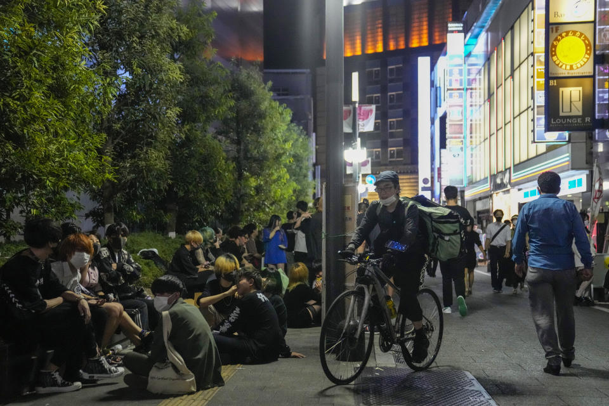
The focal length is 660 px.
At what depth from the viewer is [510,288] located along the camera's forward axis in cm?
1540

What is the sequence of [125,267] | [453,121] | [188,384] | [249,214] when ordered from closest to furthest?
[188,384], [125,267], [249,214], [453,121]

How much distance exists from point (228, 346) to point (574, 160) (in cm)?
1771

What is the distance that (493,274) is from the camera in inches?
557

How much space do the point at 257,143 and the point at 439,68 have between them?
36963 millimetres

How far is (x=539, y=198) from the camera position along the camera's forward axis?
20.9ft

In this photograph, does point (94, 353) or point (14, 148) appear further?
point (14, 148)

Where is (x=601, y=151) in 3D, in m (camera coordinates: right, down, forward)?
(8.45, -1.47, 18.70)

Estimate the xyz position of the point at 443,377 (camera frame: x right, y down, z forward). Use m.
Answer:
(1.25, 1.57, 5.90)

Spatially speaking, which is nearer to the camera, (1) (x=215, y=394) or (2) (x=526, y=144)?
(1) (x=215, y=394)

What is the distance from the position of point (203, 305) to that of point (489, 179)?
3283 cm

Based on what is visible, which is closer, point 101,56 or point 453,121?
point 101,56

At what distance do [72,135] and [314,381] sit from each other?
17.7 feet

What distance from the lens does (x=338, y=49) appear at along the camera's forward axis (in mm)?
7027

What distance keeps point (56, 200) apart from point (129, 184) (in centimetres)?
612

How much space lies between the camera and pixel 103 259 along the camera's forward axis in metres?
7.23

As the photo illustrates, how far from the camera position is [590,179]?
21219 millimetres

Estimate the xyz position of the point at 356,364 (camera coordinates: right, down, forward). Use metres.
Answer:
(0.45, 1.38, 5.61)

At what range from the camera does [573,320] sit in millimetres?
6145

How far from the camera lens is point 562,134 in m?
22.4

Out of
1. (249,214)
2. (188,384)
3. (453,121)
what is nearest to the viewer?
(188,384)

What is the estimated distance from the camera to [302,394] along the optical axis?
206 inches

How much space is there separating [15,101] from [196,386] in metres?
4.62
